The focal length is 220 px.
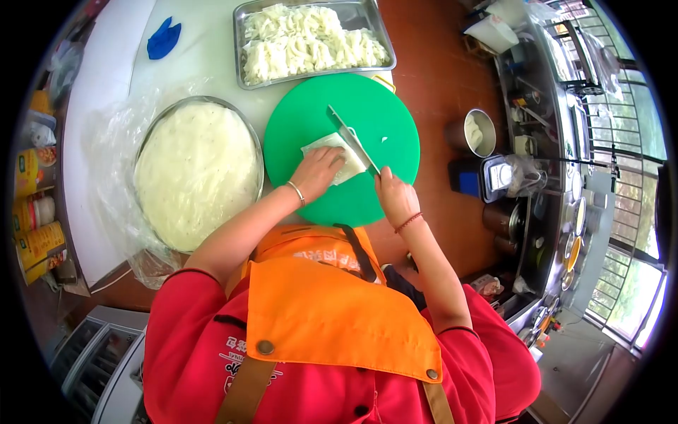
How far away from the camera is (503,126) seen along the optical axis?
1.47 meters

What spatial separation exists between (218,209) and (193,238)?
0.338 ft

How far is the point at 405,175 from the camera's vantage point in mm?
570

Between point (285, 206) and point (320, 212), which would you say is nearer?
point (285, 206)

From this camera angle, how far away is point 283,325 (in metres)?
0.17

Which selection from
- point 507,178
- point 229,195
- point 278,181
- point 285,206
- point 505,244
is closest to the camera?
point 285,206

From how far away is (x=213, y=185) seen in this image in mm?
444

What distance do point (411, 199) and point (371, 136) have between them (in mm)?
213

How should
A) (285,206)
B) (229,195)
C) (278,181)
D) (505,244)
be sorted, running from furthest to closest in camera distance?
1. (505,244)
2. (278,181)
3. (229,195)
4. (285,206)

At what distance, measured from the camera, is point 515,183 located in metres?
1.27

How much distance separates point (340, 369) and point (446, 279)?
0.903 ft

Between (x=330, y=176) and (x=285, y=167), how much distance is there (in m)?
0.13

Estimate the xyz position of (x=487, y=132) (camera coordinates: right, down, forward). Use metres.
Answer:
(1.092, -0.615, 1.270)

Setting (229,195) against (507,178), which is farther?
(507,178)

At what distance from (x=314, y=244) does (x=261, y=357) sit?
0.895 feet

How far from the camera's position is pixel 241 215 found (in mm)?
370

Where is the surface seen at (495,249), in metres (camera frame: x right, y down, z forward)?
(1.490, 0.340, 1.688)

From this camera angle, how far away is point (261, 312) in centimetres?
17.6

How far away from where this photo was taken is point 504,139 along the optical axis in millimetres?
1494

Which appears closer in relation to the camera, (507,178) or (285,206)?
(285,206)

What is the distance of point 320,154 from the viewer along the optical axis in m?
0.46

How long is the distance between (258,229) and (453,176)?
1.52 metres

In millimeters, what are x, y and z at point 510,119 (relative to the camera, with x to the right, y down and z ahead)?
(1556, -872, 1396)
